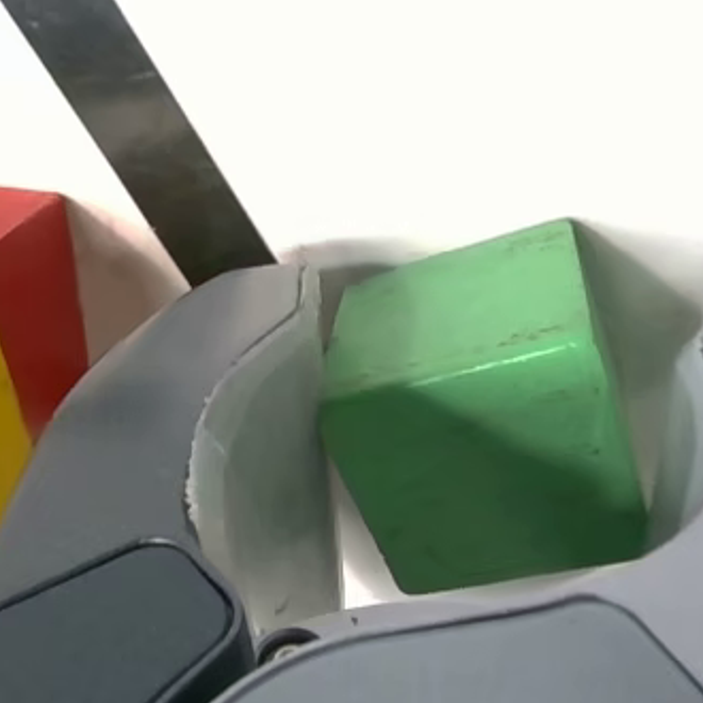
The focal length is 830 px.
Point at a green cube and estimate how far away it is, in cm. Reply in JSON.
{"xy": [486, 407], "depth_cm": 10.9}
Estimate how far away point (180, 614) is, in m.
0.068
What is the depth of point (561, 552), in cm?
11.8
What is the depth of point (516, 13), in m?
0.122
